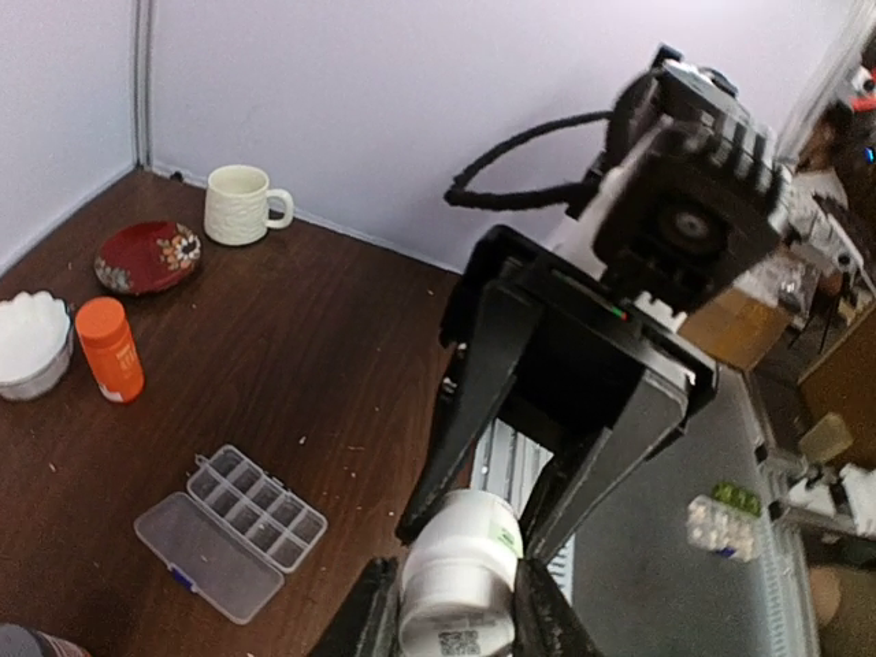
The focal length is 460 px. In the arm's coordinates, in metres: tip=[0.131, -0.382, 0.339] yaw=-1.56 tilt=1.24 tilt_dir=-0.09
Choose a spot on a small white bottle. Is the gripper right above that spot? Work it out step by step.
Small white bottle: pixel (460, 567)
Going straight down, the gripper lands at: (455, 581)
Offset right in the picture ≈ -0.001 m
Offset up in the picture ≈ 0.002 m
Picture right, in the arm's axes = (cos(yaw), sin(yaw)) = (cos(-1.56), sin(-1.56)) = (0.011, -1.000)
Picture up, in the arm's axes = (-sin(yaw), cos(yaw)) = (1.000, 0.011)
Move = offset right * picture right + offset up * picture up = -0.001 * (0.011, -1.000) + 0.002 * (1.000, 0.011) = (0.002, 0.001) m
Target = tip + move = (0.131, -0.382) + (0.002, 0.001) = (0.133, -0.381) m
Distance to move = sqrt(0.002^2 + 0.001^2) = 0.002 m
Lined up (within 0.02 m)? 0.002 < 0.02, so yes
